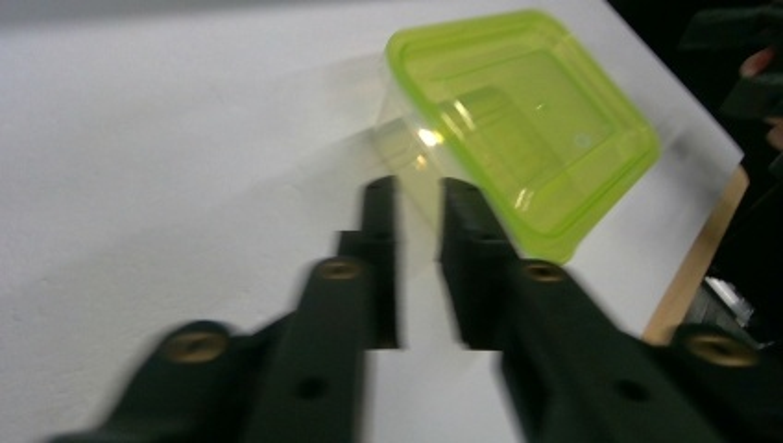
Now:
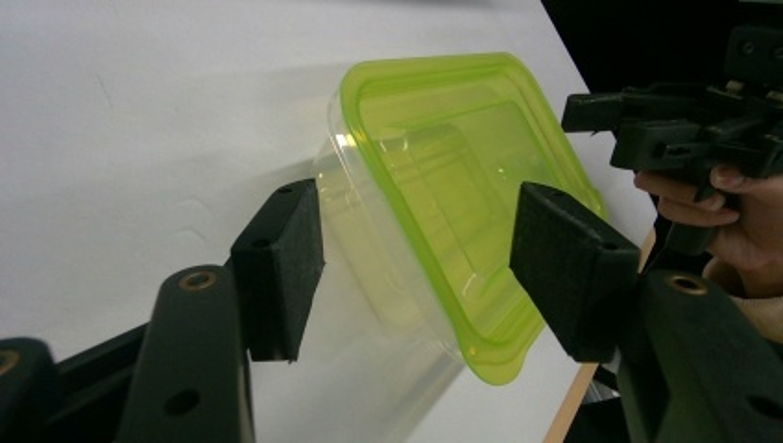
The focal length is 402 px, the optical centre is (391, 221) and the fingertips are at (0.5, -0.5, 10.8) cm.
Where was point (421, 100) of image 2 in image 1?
[456, 59]
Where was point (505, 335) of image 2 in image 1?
[558, 229]
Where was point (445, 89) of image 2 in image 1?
[476, 48]
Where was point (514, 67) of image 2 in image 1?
[542, 20]
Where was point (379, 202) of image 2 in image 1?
[438, 144]
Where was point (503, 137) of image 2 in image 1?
[537, 83]
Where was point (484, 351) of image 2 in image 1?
[540, 243]
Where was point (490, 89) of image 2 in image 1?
[518, 44]
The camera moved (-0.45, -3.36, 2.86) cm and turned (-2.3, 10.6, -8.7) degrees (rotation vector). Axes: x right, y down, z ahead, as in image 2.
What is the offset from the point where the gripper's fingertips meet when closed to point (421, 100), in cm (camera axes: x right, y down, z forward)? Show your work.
Match in image 1: (456, 59)
Lens distortion: small
Corrected for the turn = (456, 59) rotated by (2.3, -10.6, 8.7) degrees = (407, 49)
Shift in y = 49 - 100 = -51 px
Pixels from centre = 49 - 221 = -172 px
Depth = (focal length * move down - pixels from centre * move ahead) / shift = (402 * (-3.36) - (-172) * 2.86) / (-51) = (-1350.72 - (-491.92)) / (-51) = -858.8 / (-51) = 16.8 cm
Right of the camera = (x - centre x) * depth / focal length = (421 - 391) * 16.8 / 402 = 1.3 cm
Down from the camera = (y - centre y) * depth / focal length = (100 - 221) * 16.8 / 402 = -5.1 cm
Offset = (right, down, depth) - fingertips = (1.3, -5.1, 16.8) - (0.5, -0.5, 10.8) = (0.8, -4.6, 6.0) cm
Would closing now pinch that exact spot? no
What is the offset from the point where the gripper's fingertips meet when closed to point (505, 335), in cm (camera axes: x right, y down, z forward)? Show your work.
Match in image 1: (558, 229)
Lens distortion: small
Corrected for the turn = (558, 229) rotated by (2.3, -10.6, 8.7) degrees = (475, 231)
Shift in y = 231 - 335 = -104 px
Pixels from centre = 231 - 221 = 10 px
Depth = (focal length * move down - pixels from centre * move ahead) / shift = (402 * (-3.36) - 10 * 2.86) / (-104) = (-1350.72 - 28.6) / (-104) = -1379.32 / (-104) = 13.3 cm
Right of the camera = (x - centre x) * depth / focal length = (505 - 391) * 13.3 / 402 = 3.8 cm
Down from the camera = (y - centre y) * depth / focal length = (335 - 221) * 13.3 / 402 = 3.8 cm
Offset = (right, down, depth) - fingertips = (3.8, 3.8, 13.3) - (0.5, -0.5, 10.8) = (3.3, 4.3, 2.5) cm
Would closing now pinch that exact spot? no
